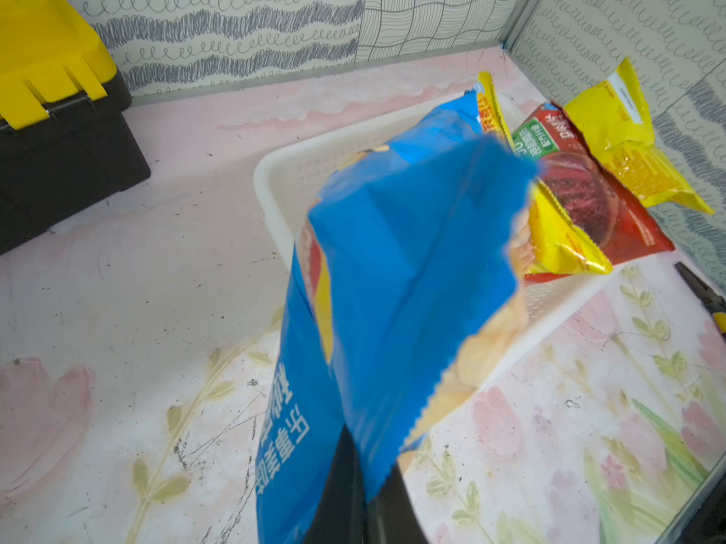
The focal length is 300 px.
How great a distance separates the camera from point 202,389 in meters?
0.296

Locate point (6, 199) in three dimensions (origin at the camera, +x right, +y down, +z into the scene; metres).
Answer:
(-0.318, -0.061, 0.270)

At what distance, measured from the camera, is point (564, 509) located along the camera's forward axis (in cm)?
31.5

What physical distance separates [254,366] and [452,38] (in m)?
0.692

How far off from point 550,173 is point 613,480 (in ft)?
1.051

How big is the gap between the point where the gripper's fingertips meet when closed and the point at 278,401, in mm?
45

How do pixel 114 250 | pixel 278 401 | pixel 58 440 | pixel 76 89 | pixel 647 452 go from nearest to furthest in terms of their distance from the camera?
pixel 278 401 → pixel 76 89 → pixel 58 440 → pixel 114 250 → pixel 647 452

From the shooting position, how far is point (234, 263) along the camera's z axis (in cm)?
35.1

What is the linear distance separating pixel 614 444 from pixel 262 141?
56.4 centimetres

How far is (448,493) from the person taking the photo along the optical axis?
0.988 feet

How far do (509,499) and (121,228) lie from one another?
19.38 inches

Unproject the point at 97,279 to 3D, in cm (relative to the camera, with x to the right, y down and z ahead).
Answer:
(-27.6, 0.7, 31.7)

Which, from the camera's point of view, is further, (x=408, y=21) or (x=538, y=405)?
(x=408, y=21)

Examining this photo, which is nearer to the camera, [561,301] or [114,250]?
[561,301]

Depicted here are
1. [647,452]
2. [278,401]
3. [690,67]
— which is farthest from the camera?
[690,67]

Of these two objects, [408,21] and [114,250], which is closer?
[114,250]

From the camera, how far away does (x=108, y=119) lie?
0.282 meters

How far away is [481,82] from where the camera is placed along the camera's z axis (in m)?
0.241

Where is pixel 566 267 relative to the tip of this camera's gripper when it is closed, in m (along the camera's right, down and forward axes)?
(0.142, -0.052, 0.117)

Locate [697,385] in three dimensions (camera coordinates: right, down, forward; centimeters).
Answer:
(43.8, 13.9, 40.3)

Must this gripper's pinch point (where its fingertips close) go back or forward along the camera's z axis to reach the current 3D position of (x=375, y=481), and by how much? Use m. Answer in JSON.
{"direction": "back", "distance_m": 0.026}

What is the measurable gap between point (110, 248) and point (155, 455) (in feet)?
0.683

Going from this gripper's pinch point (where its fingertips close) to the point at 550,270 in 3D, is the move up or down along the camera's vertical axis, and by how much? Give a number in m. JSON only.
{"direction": "up", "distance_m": 0.050}

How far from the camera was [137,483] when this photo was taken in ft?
0.855

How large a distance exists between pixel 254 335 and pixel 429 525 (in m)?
0.239

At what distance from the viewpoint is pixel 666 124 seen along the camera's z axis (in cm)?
52.3

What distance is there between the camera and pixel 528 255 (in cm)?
21.0
